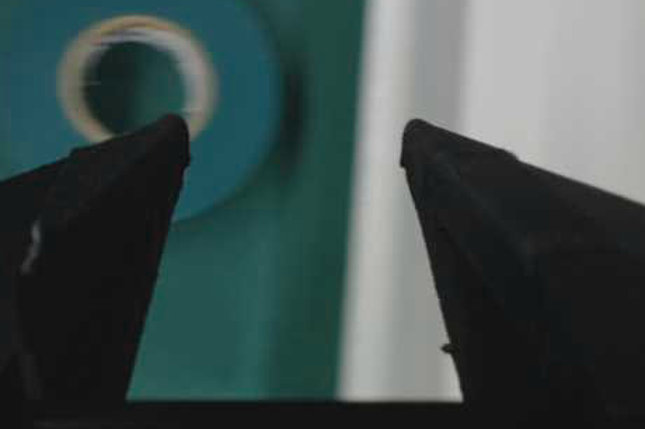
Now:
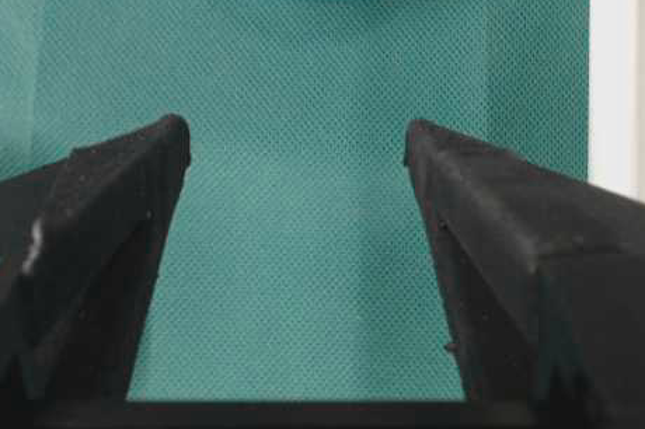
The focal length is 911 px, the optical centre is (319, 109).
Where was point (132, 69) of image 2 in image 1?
out of view
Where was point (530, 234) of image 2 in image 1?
on the gripper
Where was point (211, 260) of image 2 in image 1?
out of view
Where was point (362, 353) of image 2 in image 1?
out of view
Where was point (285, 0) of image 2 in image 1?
hidden
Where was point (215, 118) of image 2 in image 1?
out of view
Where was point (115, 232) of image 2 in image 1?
on the gripper
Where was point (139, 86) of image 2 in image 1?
out of view
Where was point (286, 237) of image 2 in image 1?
out of view
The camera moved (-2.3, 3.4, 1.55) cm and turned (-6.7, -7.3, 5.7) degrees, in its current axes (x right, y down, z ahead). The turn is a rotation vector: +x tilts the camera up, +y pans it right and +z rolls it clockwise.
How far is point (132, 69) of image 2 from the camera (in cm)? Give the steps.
Match in image 1: out of view, so can't triangulate
Depth by eye ≈ 23.0 cm
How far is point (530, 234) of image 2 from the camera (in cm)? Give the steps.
Match in image 1: it moves with the camera, so can't triangulate
Depth by eye ≈ 9.7 cm
